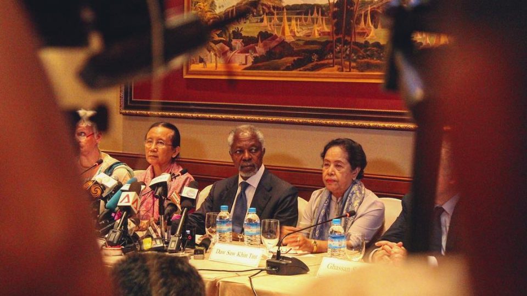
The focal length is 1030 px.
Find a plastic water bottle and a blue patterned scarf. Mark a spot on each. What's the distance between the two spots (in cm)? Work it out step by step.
Plastic water bottle: at (251, 228), depth: about 463.2 cm
Blue patterned scarf: at (347, 206), depth: about 489.1 cm
Difference in the image plane: about 45.9 cm
Depth difference = 489.1 - 463.2 = 25.9 cm
Distance = sqrt(difference in the image plane^2 + depth difference^2) = sqrt(45.9^2 + 25.9^2) = 52.7 cm
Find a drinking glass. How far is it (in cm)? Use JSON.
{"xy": [270, 234], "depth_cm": 444.1}
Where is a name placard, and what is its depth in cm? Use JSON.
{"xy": [236, 254], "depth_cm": 432.7}
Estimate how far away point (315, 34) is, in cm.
552.6
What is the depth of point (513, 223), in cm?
176.0
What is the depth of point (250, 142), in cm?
529.2
